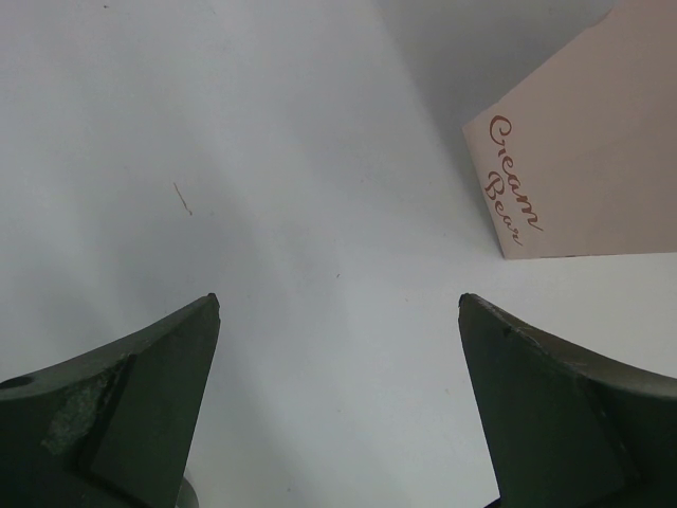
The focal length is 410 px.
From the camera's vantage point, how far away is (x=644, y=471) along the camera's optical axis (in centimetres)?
6.2

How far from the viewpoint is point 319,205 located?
0.304m

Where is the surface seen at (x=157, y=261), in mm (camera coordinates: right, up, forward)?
(-129, -3, 286)

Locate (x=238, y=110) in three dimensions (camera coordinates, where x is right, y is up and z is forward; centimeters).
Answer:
(-7.5, 10.6, 29.7)

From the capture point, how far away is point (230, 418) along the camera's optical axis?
11.44 inches

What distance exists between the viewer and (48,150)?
277 millimetres

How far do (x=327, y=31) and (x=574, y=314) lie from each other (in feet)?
0.974

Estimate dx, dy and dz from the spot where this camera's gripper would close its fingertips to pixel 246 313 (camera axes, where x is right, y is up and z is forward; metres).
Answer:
(-0.066, -0.022, 0.145)

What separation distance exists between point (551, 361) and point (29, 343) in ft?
1.033

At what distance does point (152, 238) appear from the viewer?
286mm

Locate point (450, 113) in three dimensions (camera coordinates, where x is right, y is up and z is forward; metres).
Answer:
(0.084, 0.112, 0.322)

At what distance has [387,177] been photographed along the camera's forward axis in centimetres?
31.3

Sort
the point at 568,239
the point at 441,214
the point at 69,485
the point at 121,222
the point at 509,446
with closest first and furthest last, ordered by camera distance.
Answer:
the point at 69,485
the point at 509,446
the point at 568,239
the point at 121,222
the point at 441,214

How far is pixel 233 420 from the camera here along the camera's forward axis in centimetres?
29.1

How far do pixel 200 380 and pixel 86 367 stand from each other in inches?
1.98

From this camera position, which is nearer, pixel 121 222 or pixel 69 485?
pixel 69 485

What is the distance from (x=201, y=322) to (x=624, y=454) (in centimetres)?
11.2

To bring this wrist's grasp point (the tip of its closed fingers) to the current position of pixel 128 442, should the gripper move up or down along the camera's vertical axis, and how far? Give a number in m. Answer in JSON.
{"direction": "down", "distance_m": 0.022}

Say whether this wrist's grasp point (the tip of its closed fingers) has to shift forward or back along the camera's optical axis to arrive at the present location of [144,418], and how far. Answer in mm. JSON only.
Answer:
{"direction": "back", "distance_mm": 55}

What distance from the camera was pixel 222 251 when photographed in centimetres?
29.3

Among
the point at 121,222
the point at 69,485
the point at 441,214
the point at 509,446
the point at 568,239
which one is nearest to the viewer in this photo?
the point at 69,485

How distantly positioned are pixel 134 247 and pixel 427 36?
10.65 inches

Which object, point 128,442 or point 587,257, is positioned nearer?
point 128,442

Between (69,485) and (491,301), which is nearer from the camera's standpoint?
(69,485)

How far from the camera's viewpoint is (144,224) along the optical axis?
0.285 m

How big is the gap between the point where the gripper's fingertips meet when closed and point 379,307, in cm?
16.4

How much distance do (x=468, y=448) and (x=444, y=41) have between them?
318mm
